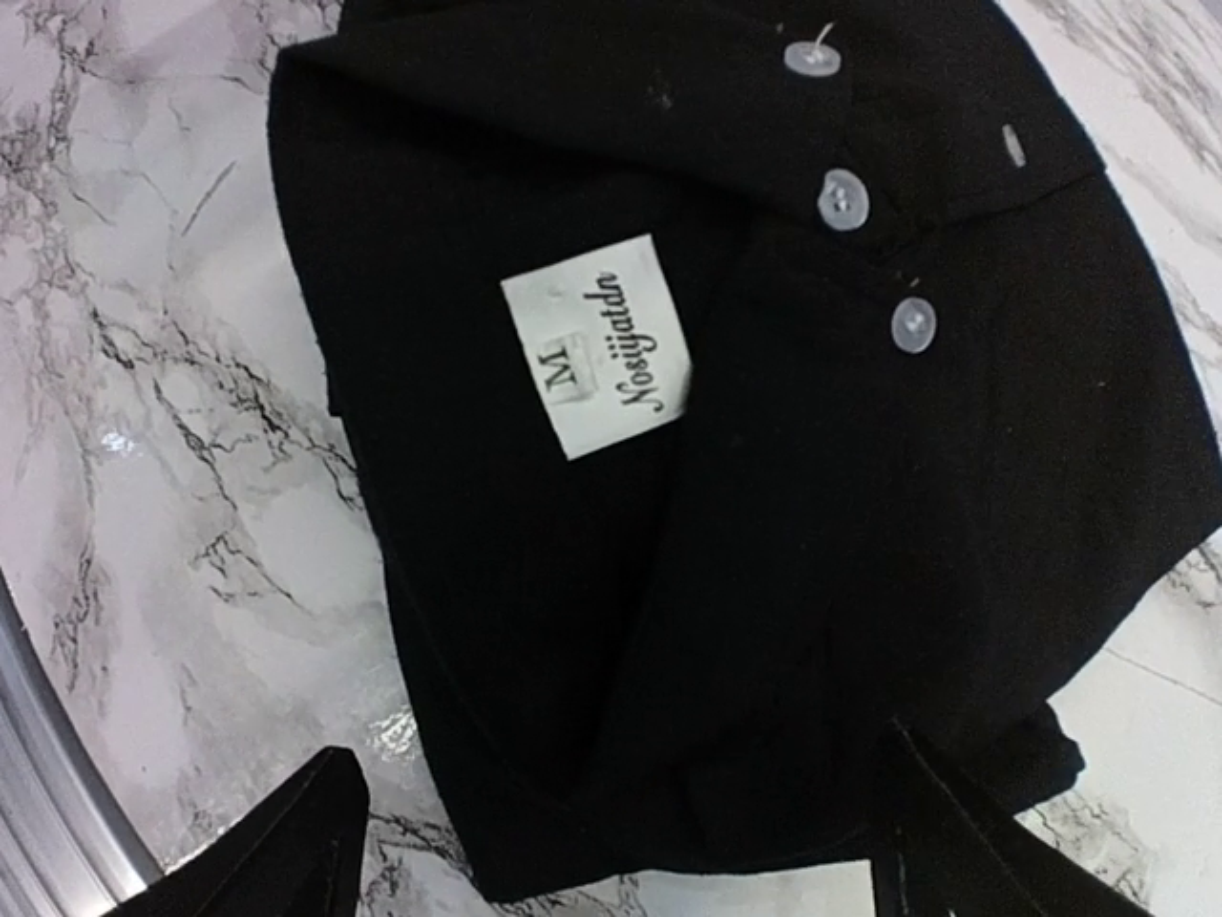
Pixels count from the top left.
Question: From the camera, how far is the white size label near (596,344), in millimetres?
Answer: 107

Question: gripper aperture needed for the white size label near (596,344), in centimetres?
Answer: 2.6

